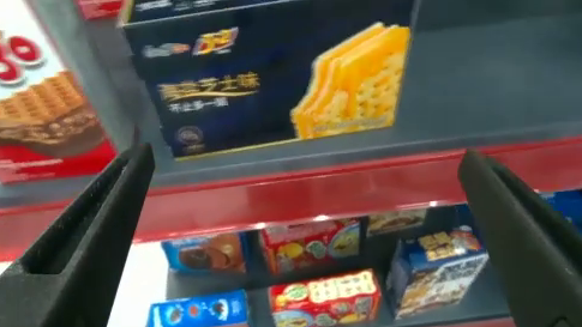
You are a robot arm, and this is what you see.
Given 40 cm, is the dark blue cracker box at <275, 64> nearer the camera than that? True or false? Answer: True.
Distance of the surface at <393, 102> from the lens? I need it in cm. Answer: 26.0 cm.
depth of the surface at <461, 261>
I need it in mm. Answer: 468 mm.
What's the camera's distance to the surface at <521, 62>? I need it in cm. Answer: 31.6 cm.
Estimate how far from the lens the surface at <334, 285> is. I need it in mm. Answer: 518 mm.
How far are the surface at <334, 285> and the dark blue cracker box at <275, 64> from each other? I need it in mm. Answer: 370 mm.
